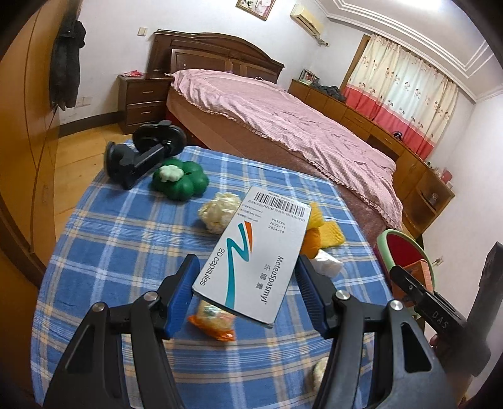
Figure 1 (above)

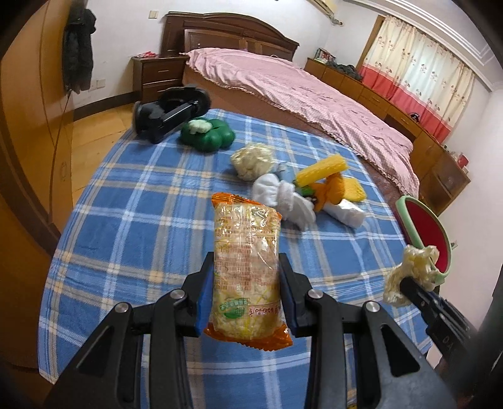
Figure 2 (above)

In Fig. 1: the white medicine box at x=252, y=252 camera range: 4.3 inches
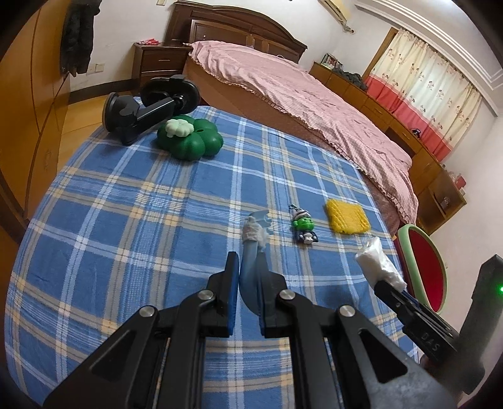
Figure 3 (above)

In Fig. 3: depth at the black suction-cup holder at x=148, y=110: 8.5 inches
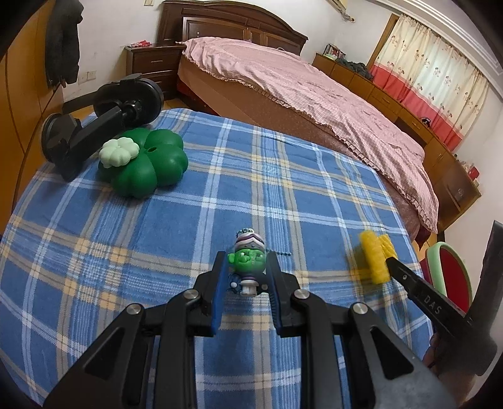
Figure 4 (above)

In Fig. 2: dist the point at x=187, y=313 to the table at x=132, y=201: 7.5 inches
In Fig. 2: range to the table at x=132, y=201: 8.2 inches
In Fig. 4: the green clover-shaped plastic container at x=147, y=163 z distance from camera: 6.0 inches
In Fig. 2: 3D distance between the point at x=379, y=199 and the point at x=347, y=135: 22.9 inches
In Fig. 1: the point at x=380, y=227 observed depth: 29.4 inches
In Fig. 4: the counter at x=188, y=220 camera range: 6.3 inches
